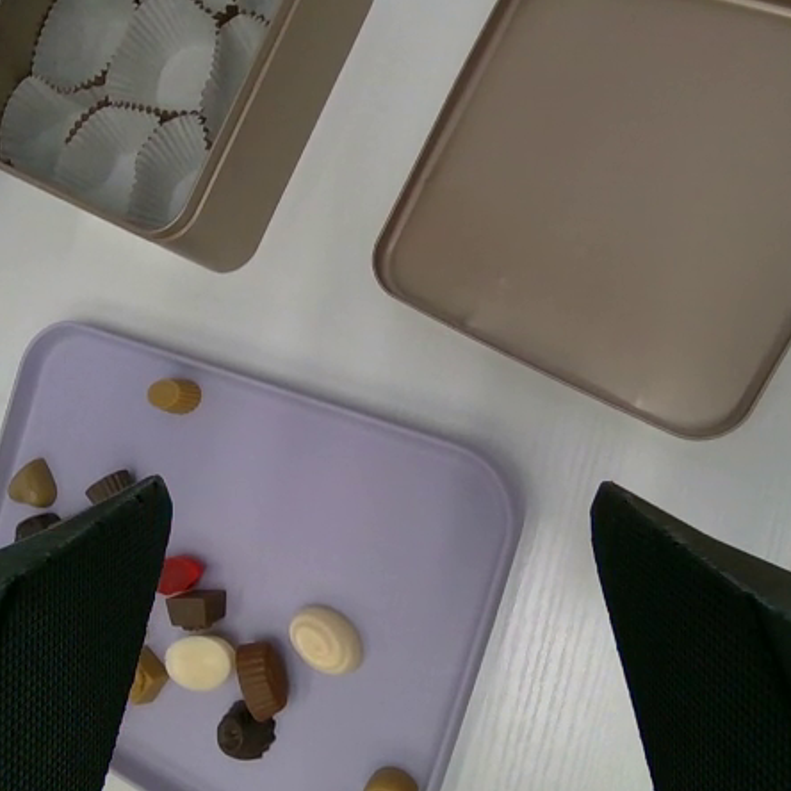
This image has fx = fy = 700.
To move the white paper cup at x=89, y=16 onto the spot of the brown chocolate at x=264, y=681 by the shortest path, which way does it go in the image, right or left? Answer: right
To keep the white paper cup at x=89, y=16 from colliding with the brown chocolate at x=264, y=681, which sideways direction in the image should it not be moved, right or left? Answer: right
